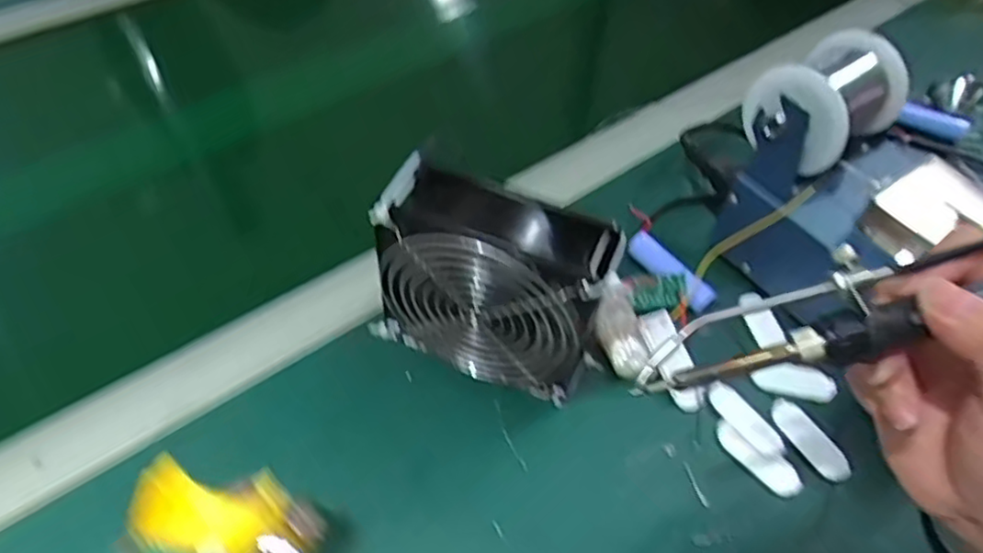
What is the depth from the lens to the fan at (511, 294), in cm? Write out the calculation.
Opposite edges: (370, 219), (598, 304)
Physical size across the line of sight ~ 13.7 cm
Apparent size = sqrt((598 - 370)**2 + (304 - 219)**2) = 243 px
Focal length ~ 680 px
Distance = focal length * physical size / apparent size = 680 * 13.7 / 243 = 38.3 cm
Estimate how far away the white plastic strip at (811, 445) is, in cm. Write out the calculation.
Opposite edges: (774, 401), (847, 479)
Physical size across the line of sight ~ 6.3 cm
Apparent size = sqrt((847 - 774)**2 + (479 - 401)**2) = 107 px
Distance = focal length * physical size / apparent size = 680 * 6.3 / 107 = 40.0 cm
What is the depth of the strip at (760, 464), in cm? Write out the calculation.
Opposite edges: (716, 422), (799, 493)
Physical size across the line of sight ~ 6.3 cm
Apparent size = sqrt((799 - 716)**2 + (493 - 422)**2) = 109 px
Distance = focal length * physical size / apparent size = 680 * 6.3 / 109 = 39.3 cm
